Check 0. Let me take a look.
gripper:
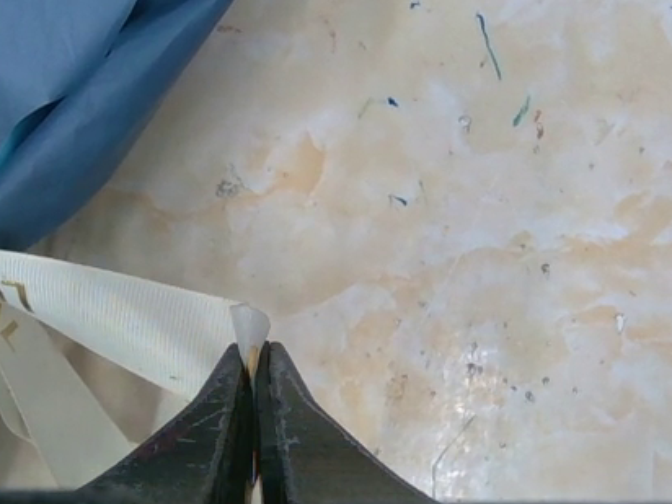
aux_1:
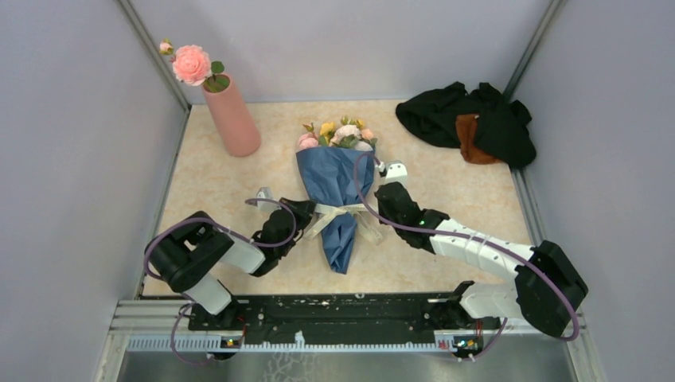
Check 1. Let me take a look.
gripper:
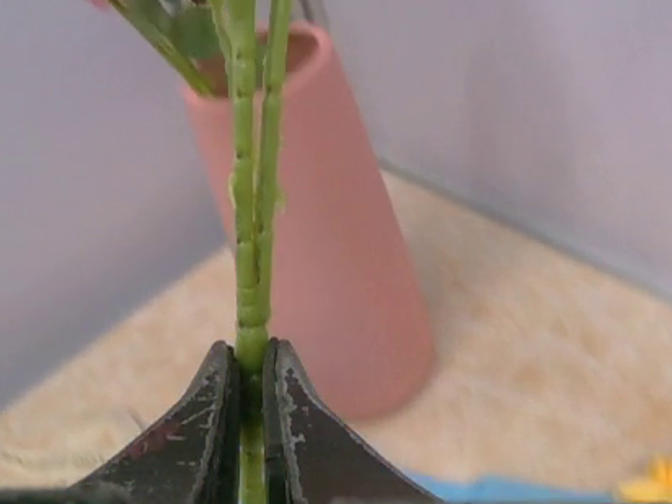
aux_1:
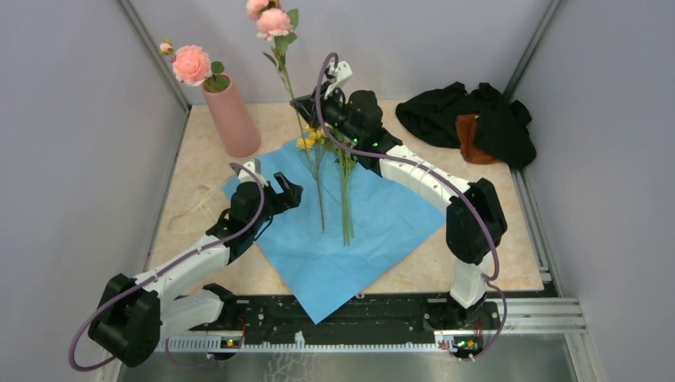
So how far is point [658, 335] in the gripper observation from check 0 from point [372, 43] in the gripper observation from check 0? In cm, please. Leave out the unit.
13.8
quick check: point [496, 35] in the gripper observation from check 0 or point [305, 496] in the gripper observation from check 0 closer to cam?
point [305, 496] in the gripper observation from check 0
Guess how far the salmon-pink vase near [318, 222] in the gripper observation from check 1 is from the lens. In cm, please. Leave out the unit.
40.5
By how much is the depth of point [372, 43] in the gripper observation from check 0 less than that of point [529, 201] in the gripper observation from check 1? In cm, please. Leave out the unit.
38.5
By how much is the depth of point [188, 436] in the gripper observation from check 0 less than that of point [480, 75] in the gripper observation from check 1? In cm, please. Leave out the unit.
49.8
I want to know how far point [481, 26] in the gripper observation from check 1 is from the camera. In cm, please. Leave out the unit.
55.5
